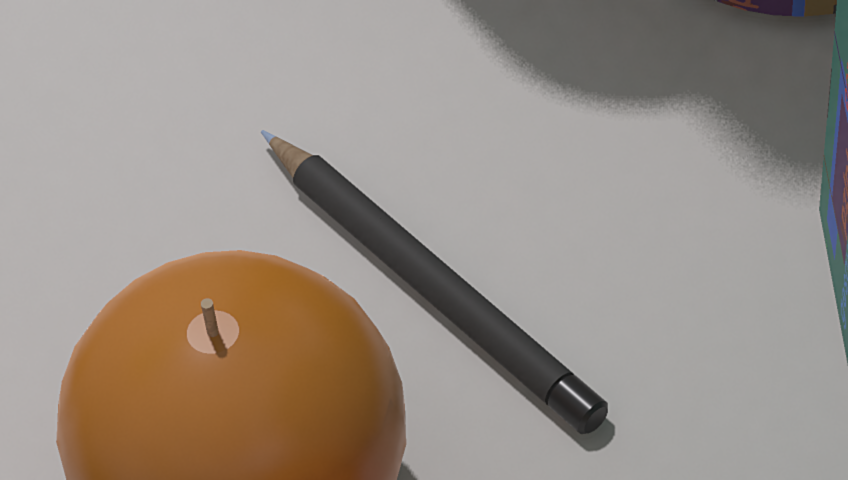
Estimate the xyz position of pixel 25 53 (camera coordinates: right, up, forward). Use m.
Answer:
(-0.103, 0.048, 0.719)

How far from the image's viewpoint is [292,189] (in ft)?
2.254

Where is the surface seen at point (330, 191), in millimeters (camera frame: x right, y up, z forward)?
(-23, 12, 674)

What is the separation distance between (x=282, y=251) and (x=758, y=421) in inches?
4.87

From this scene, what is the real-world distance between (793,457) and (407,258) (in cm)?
10.3

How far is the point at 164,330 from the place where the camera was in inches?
22.78

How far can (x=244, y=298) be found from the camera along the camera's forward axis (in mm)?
583

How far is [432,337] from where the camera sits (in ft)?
2.157

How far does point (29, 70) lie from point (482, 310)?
5.74 inches

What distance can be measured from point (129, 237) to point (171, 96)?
4.5 centimetres

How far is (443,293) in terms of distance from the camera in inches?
25.76

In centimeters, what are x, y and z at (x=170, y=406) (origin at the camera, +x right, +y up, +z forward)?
(-5.2, -3.4, 57.0)

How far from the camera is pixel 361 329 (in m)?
0.591

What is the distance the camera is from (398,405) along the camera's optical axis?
0.595 metres

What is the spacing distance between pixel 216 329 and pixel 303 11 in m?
0.167

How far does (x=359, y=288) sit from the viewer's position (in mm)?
667

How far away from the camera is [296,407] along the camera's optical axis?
57.1 cm

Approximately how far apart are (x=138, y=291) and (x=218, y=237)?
0.089 metres

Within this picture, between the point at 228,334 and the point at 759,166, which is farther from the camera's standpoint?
the point at 759,166

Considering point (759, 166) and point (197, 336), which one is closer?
point (197, 336)
